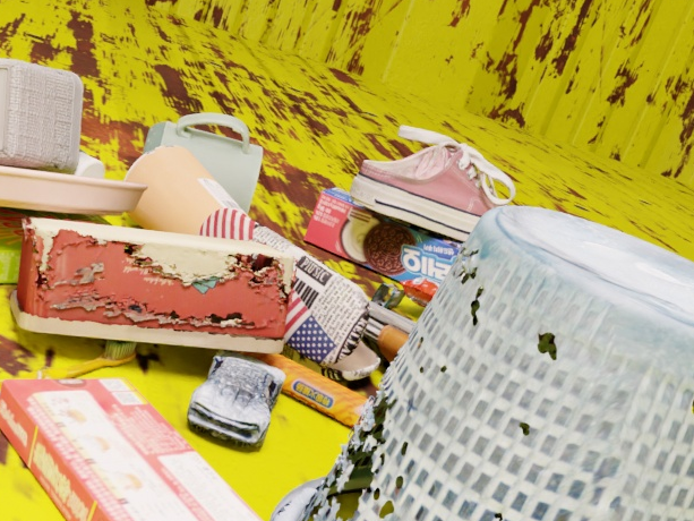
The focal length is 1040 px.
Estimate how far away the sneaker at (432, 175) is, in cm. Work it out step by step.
Edge pixels: (364, 161), (488, 210)
Physical span across the view ≈ 13.3 cm
Span in the image = √((488 − 364)² + (210 − 161)²) = 133 px
Distance from the camera = focal length × physical span / span in the image = 1040 × 13.3 / 133 = 104.0 cm
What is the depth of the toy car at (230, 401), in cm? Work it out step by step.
Edge pixels: (248, 357), (219, 440)
Physical span across the view ≈ 5.4 cm
Span in the image = √((248 − 219)² + (440 − 357)²) = 88 px
Distance from the camera = focal length × physical span / span in the image = 1040 × 5.4 / 88 = 63.8 cm
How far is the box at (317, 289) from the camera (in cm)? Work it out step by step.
Edge pixels: (200, 233), (362, 339)
Physical span across the view ≈ 14.0 cm
Span in the image = √((362 − 200)² + (339 − 233)²) = 194 px
Distance from the camera = focal length × physical span / span in the image = 1040 × 14.0 / 194 = 75.1 cm
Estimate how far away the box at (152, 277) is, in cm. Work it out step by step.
Edge pixels: (19, 272), (288, 305)
Physical span across the view ≈ 17.2 cm
Span in the image = √((288 − 19)² + (305 − 272)²) = 271 px
Distance from the camera = focal length × physical span / span in the image = 1040 × 17.2 / 271 = 66.0 cm
